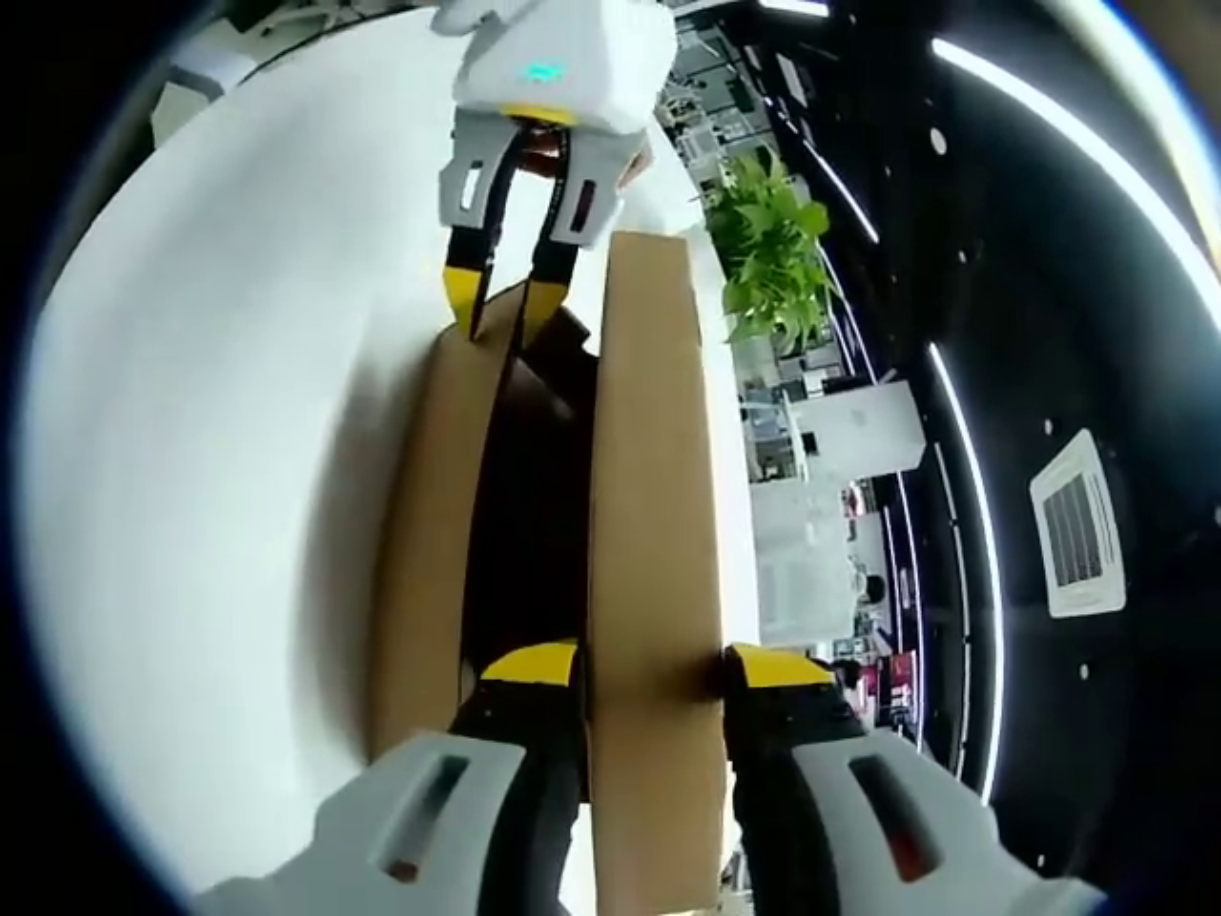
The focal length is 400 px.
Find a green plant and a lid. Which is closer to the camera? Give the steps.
Green plant: at (773, 247), depth ≈ 55.9 cm
Lid: at (649, 478), depth ≈ 13.0 cm
Compare the depths: 13.0 < 55.9
Closer: lid
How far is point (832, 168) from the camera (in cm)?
387.3
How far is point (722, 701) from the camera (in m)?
0.100
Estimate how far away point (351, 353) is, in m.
0.186
